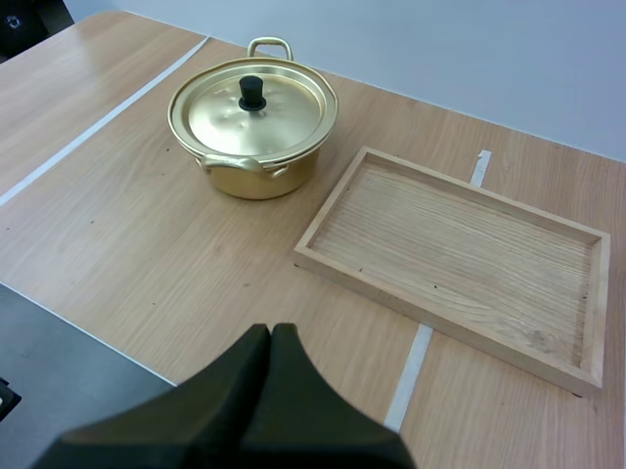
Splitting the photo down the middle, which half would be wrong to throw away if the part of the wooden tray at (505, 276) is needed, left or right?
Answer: right
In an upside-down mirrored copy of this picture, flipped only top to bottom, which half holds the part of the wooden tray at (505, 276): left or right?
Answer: right
